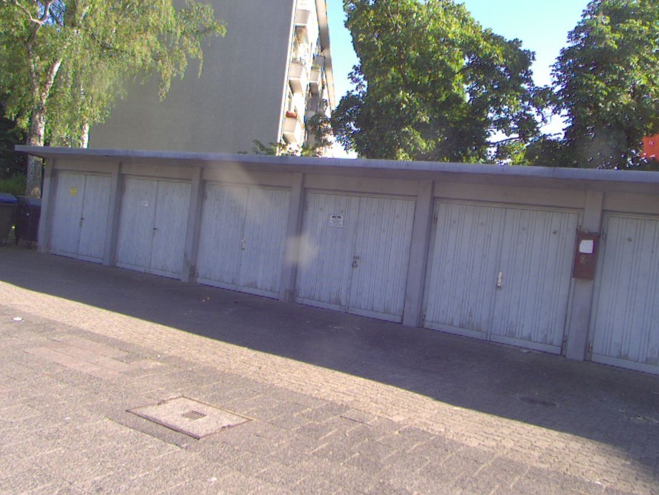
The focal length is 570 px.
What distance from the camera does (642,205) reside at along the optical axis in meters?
8.22

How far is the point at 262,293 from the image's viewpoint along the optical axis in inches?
480

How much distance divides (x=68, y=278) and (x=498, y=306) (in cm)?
868

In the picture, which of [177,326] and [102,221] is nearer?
[177,326]

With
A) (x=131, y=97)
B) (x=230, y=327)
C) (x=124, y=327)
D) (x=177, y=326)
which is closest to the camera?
(x=124, y=327)

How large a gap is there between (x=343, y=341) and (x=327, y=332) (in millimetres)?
519

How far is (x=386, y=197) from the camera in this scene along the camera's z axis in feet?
35.1

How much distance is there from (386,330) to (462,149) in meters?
8.28

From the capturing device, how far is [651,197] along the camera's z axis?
8156mm

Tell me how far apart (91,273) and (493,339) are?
9030 millimetres

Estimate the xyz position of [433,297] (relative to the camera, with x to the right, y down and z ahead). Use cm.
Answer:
(187, 86, 1011)

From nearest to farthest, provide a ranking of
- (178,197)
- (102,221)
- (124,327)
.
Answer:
(124,327) < (178,197) < (102,221)

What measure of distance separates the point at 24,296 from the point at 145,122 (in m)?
20.7

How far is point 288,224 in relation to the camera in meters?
11.7

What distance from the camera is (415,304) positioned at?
10.1m

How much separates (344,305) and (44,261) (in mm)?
8095

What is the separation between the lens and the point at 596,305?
8617 mm

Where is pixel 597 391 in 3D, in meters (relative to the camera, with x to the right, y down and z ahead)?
(3.35, 1.72, 6.91)

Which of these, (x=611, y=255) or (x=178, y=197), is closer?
(x=611, y=255)

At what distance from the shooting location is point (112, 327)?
7433 millimetres

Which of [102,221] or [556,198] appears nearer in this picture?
[556,198]

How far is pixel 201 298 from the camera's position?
11.2 meters

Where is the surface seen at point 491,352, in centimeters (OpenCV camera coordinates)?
(248, 155, 862)
